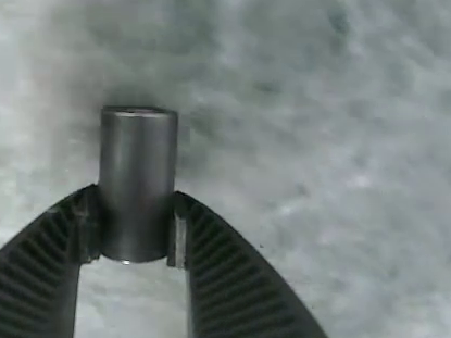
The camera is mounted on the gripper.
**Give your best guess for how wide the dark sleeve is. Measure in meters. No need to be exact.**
About 0.02 m.

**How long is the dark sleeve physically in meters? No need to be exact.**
It comes to about 0.04 m.

